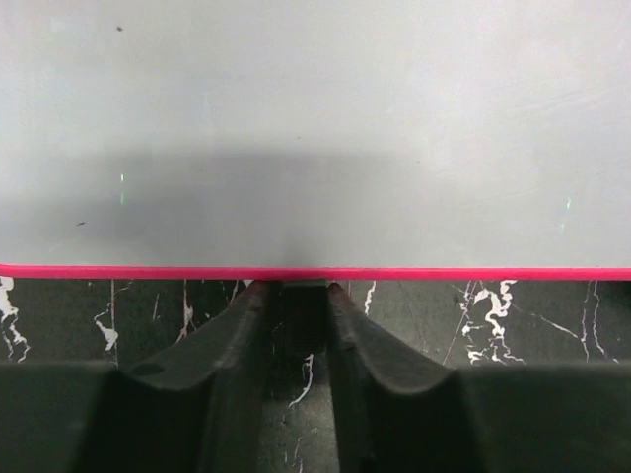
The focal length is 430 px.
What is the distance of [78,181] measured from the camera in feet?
0.386

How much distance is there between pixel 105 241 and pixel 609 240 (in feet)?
0.502

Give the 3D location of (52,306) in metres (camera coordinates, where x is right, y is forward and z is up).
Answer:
(-0.100, 0.157, -0.027)

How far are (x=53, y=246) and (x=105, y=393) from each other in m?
0.109

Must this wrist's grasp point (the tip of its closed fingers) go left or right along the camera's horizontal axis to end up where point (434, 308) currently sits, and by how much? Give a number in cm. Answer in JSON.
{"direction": "right", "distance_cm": 5.4}

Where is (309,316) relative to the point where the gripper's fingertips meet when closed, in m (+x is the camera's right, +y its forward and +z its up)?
(0.005, 0.004, -0.010)

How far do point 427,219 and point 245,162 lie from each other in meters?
0.055

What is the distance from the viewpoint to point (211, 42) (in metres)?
0.106

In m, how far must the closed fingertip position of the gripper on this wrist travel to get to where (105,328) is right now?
0.075

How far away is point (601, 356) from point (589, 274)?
0.061 meters

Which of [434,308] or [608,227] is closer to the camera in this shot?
[608,227]

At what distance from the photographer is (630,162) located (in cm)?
12.2

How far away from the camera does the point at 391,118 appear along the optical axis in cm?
11.5

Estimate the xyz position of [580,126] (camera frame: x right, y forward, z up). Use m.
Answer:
(0.072, 0.117, 0.030)

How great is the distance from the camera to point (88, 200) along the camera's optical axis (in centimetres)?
12.0

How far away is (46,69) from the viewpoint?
0.351 ft

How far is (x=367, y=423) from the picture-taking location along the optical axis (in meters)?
0.061

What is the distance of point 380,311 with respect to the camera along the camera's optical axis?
169 millimetres

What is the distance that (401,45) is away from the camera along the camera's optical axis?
108 millimetres

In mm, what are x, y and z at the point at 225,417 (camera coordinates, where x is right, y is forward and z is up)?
(-15, 72, -31)

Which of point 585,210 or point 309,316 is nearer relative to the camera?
point 585,210

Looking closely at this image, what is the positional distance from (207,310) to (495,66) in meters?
0.125

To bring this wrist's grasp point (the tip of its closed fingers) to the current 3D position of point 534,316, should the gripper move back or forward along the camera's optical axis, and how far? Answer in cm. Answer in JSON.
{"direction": "forward", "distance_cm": 2.5}

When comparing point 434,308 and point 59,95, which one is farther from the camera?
point 434,308

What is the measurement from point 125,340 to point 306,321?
2.75 inches

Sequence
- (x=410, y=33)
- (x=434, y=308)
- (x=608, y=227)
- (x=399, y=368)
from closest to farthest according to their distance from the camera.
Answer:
(x=399, y=368), (x=410, y=33), (x=608, y=227), (x=434, y=308)

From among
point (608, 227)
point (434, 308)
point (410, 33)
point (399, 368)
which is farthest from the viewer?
point (434, 308)
